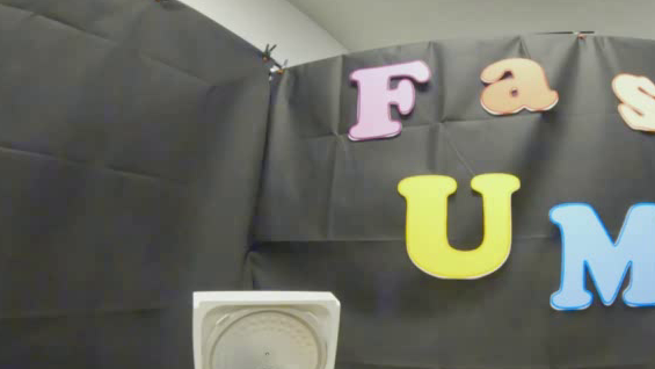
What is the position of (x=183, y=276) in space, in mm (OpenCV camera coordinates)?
(-443, 303, 1035)

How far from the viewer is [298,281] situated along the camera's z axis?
1.131 metres

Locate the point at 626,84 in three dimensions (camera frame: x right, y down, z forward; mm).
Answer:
(960, -442, 891)

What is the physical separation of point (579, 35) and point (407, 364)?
4.639 ft

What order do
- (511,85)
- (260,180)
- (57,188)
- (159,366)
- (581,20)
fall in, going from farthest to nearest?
1. (581,20)
2. (260,180)
3. (511,85)
4. (159,366)
5. (57,188)

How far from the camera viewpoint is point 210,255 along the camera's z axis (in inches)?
44.99

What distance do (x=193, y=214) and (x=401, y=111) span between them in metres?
0.780

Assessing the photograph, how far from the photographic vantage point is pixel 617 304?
2.319 feet

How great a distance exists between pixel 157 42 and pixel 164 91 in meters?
0.214

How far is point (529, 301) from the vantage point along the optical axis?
0.832 metres

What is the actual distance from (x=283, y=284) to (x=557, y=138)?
1.008 meters

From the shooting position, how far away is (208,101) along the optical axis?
1268 millimetres

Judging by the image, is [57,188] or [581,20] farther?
[581,20]

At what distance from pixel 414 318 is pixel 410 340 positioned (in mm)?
73

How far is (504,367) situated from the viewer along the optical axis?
0.788 metres

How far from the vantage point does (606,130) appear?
0.886m

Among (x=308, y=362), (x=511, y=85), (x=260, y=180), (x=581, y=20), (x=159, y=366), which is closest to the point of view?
(x=308, y=362)

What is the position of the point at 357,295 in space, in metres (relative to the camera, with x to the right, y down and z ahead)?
(0.088, 0.367, 1.036)

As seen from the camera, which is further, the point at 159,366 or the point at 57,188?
the point at 159,366

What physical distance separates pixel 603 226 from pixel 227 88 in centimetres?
137.1

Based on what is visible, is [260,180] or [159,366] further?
[260,180]

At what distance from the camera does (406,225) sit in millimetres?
1054

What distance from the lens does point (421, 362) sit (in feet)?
2.912
